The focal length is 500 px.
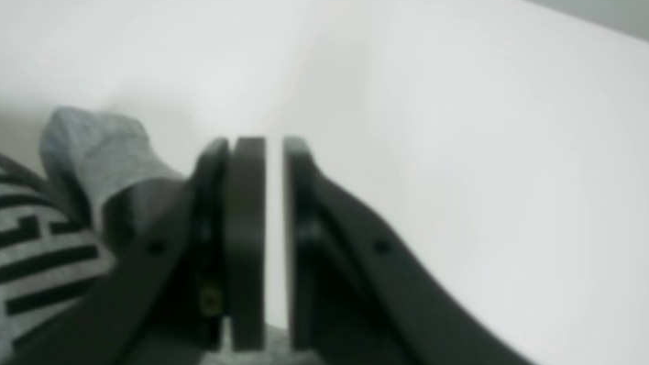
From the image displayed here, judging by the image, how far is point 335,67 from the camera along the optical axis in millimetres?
304

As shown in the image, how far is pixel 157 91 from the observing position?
10.70 inches

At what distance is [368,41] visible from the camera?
12.47 inches

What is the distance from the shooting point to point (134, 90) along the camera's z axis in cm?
26.9

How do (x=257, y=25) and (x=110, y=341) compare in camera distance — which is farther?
(x=257, y=25)

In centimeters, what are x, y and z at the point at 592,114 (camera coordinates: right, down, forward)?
(16.1, -4.1, 32.6)

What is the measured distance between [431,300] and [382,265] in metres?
0.01

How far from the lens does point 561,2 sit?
435 millimetres

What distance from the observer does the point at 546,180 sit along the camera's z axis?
0.979 ft

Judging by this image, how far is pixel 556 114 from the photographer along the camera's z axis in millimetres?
322

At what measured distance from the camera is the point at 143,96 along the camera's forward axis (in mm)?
268

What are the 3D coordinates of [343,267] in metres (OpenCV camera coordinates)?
(0.003, 0.014, 0.085)

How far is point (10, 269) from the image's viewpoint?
166mm

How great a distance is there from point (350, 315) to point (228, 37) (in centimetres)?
24.7

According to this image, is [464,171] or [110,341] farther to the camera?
[464,171]

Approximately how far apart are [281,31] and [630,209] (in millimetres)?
223

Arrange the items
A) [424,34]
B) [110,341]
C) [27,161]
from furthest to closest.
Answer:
[424,34] → [27,161] → [110,341]

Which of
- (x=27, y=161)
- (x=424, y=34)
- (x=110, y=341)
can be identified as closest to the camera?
(x=110, y=341)

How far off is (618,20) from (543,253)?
0.856 feet

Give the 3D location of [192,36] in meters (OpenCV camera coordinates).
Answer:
(-0.078, -0.086, 0.292)

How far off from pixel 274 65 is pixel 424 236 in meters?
0.13

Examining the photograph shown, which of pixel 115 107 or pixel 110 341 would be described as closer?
pixel 110 341

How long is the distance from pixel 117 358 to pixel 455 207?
0.786 ft
